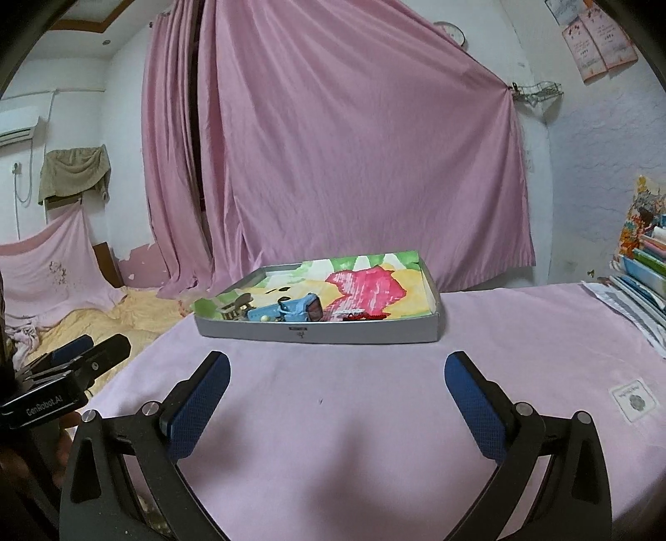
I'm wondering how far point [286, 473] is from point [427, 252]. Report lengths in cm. Just about 104.5 centimetres.
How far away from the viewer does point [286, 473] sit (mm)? I'd estimate 144 millimetres.
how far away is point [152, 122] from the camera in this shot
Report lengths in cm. Looks like 121.3 centimetres.
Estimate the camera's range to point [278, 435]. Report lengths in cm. 18.0 centimetres.
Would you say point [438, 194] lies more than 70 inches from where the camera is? no
